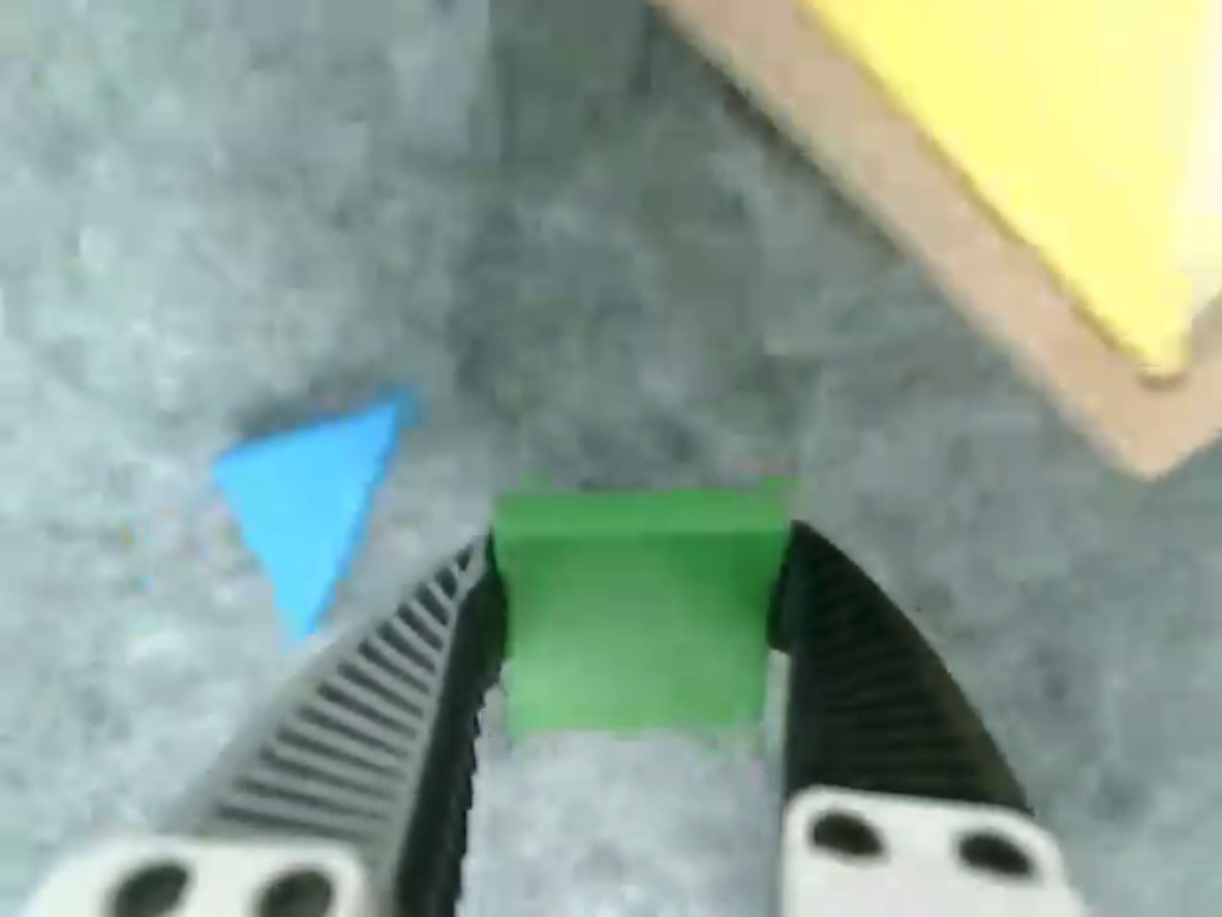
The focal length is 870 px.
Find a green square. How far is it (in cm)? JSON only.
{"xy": [638, 591], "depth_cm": 11.9}
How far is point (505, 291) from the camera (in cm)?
12.1
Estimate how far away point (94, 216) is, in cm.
11.9
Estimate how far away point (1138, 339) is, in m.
0.117
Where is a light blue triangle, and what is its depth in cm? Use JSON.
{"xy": [298, 488], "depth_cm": 13.1}
